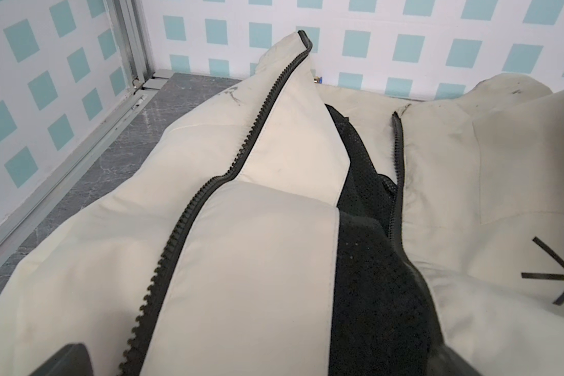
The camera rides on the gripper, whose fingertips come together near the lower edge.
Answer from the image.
Question: left shift needed to align gripper with the black zipper at column 153, row 299? Answer yes or no.
Answer: yes

Question: How far in front of the end effector tip, along its axis, is the black zipper at column 153, row 299, in centimeters? Use a full sentence.
Answer: The remaining forward travel before the fingers are even with the black zipper at column 153, row 299 is 2.2 cm.

